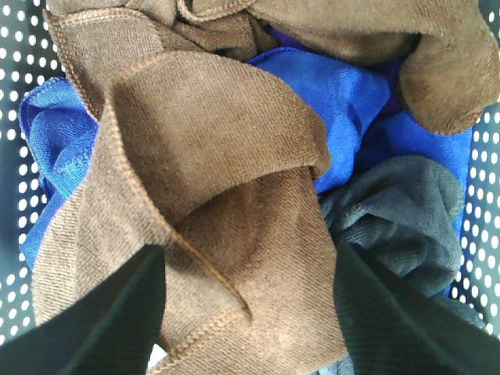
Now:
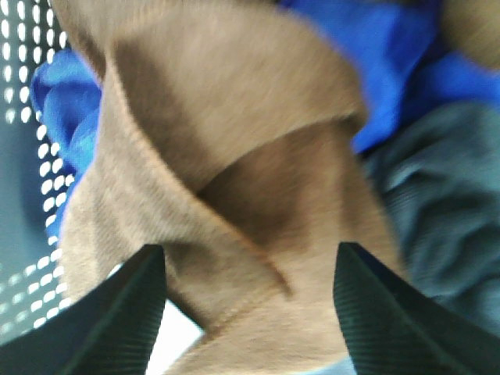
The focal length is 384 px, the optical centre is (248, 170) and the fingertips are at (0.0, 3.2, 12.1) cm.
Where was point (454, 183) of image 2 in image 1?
[399, 226]
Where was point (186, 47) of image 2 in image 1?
[176, 94]
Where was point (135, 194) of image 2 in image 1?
[121, 223]
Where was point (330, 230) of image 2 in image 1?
[289, 264]
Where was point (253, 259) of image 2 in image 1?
[221, 287]
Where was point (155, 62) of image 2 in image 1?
[147, 104]
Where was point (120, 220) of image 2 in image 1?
[103, 245]
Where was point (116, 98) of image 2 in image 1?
[111, 137]
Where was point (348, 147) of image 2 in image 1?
[311, 190]
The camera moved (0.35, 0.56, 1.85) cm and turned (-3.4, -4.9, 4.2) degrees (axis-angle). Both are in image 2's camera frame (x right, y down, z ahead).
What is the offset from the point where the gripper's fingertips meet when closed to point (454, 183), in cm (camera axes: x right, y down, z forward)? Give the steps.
Match in image 1: (399, 226)
Lens distortion: small, but there's too little parallax to triangulate reliably
Estimated depth ≈ 17.4 cm
Right of the camera = (x − centre x) × depth / focal length = (454 − 248) × 17.4 / 384 = 9.3 cm
Down from the camera = (y − centre y) × depth / focal length = (183 − 170) × 17.4 / 384 = 0.6 cm
Offset = (right, down, depth) − fingertips = (9.3, 0.6, 17.4) − (0.0, 3.2, 12.1) = (9.3, -2.6, 5.3) cm
Between the fingers? no
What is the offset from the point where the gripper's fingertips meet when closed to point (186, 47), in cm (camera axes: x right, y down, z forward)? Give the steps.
Match in image 1: (176, 94)
Lens distortion: small
Corrected for the turn = (176, 94) rotated by (3.4, 4.9, -4.2) degrees = (203, 75)
Parallax in y = 75 − 47 = 28 px
Pixels from centre = 75 − 170 = -95 px
Depth = (focal length × move down − pixels from centre × move ahead) / parallax = (384 × 0.56 − (-95) × 1.85) / 28 = (215.04 − (-175.75)) / 28 = 390.79 / 28 = 14.0 cm
Right of the camera = (x − centre x) × depth / focal length = (186 − 248) × 14.0 / 384 = -2.3 cm
Down from the camera = (y − centre y) × depth / focal length = (47 − 170) × 14.0 / 384 = -4.5 cm
Offset = (right, down, depth) − fingertips = (-2.3, -4.5, 14.0) − (0.0, 3.2, 12.1) = (-2.3, -7.7, 1.9) cm
Between the fingers? no
